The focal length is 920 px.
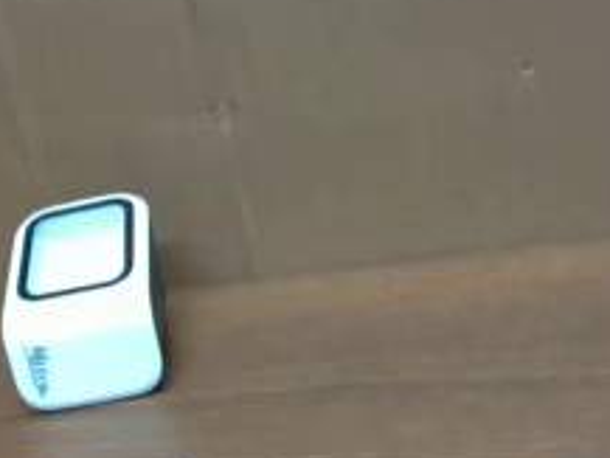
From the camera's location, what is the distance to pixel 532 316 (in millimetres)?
539

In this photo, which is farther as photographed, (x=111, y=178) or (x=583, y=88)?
(x=111, y=178)

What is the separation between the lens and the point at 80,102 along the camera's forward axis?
0.635m

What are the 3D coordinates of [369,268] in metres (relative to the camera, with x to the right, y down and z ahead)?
(0.043, 0.028, 0.645)

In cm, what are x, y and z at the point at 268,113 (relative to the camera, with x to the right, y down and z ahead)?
(-2.6, -7.5, 62.0)

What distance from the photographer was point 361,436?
0.452m

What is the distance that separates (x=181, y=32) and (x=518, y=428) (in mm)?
333

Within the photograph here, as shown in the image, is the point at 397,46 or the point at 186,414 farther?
the point at 397,46

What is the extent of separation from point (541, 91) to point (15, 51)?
1.141ft

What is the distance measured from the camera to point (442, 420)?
454 millimetres

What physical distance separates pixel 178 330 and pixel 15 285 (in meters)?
0.117

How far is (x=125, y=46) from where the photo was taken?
2.020 feet

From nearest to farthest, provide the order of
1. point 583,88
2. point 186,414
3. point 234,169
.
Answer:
point 186,414 → point 583,88 → point 234,169

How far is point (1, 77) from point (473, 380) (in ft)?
1.267

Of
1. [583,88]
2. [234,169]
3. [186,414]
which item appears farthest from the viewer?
[234,169]

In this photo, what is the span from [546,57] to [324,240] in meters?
0.183

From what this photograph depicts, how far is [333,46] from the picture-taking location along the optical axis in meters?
0.597

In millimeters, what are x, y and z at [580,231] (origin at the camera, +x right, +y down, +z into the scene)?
(176, 4, 620)

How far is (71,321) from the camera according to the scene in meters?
0.509

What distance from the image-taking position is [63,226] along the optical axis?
574 mm

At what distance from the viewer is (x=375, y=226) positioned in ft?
2.094

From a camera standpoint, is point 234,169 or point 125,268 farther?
point 234,169

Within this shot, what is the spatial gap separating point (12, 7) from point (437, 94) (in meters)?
0.288
